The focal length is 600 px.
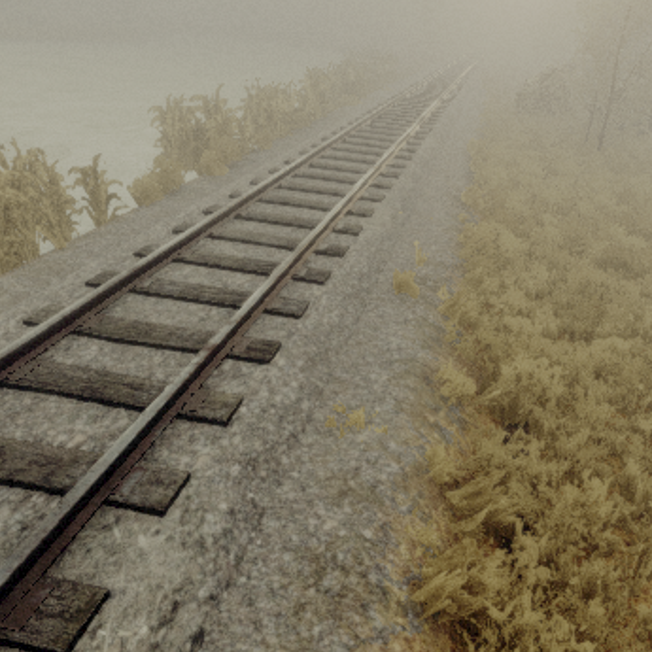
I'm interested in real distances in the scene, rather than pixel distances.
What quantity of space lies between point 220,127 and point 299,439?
422 inches

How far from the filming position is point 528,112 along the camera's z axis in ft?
84.5

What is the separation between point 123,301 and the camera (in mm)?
6969

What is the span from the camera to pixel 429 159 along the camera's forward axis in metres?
15.0

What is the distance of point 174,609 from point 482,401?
3.64 meters

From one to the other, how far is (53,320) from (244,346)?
69.1 inches

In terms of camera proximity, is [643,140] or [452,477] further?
[643,140]

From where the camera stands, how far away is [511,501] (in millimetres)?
4679

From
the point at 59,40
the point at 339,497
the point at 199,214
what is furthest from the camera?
the point at 59,40

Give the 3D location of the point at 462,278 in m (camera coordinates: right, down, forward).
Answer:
(2.08, -0.72, 8.87)

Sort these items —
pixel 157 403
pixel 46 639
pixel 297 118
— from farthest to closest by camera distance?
pixel 297 118 → pixel 157 403 → pixel 46 639

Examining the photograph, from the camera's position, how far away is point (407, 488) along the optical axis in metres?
4.78

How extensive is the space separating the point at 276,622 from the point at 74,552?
4.26ft

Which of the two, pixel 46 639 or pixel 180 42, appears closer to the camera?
pixel 46 639

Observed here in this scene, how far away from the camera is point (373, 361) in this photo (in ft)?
20.6

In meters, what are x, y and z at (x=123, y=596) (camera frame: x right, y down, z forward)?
(-1.11, 1.52, 3.66)

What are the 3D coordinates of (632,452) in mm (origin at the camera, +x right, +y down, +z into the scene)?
(2947, 1211, 5499)

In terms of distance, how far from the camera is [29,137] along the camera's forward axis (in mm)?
17996

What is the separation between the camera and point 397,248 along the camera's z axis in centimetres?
933

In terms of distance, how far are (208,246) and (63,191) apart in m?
3.04

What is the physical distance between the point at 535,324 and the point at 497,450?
8.73 ft
